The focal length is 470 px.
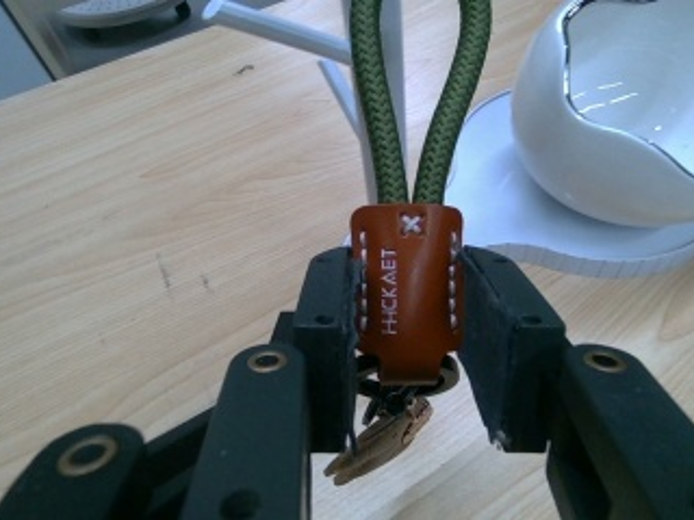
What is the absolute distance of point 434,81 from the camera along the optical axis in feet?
1.24

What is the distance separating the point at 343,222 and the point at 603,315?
0.15m

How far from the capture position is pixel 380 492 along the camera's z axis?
200mm

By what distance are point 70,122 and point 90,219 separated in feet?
0.41

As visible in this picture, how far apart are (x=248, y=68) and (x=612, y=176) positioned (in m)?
0.32

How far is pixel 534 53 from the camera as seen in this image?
0.23 m

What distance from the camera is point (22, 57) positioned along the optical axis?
47.24 inches

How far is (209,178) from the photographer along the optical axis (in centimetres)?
33.1

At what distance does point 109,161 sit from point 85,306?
13.1 cm

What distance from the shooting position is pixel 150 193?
1.075 feet

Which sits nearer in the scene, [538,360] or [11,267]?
[538,360]

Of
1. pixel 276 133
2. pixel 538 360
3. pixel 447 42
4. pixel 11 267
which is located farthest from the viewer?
pixel 447 42

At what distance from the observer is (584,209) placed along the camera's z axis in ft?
0.77

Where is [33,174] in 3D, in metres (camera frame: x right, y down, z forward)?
(-0.232, -0.064, 0.353)

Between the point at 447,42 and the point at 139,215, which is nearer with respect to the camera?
the point at 139,215

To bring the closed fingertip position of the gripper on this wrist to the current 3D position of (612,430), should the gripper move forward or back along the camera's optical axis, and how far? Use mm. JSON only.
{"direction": "back", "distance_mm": 56}

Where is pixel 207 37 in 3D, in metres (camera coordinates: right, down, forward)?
(-0.134, -0.213, 0.453)

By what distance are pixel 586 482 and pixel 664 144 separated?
10.97 inches

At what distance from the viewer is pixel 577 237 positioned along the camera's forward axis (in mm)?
255

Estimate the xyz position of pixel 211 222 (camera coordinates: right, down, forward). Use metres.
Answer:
(-0.087, -0.024, 0.306)

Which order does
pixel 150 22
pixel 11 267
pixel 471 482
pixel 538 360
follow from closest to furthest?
1. pixel 538 360
2. pixel 471 482
3. pixel 11 267
4. pixel 150 22

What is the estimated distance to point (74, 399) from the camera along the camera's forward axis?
239mm

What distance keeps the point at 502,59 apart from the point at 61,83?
389 millimetres

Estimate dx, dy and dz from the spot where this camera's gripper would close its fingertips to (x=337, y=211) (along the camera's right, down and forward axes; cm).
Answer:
(-1.9, -3.9, 18.7)

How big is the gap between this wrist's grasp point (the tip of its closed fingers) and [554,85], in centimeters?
15.2

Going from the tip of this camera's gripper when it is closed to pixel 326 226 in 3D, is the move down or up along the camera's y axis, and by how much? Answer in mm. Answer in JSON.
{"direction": "up", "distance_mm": 28}

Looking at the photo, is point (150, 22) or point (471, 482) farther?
point (150, 22)
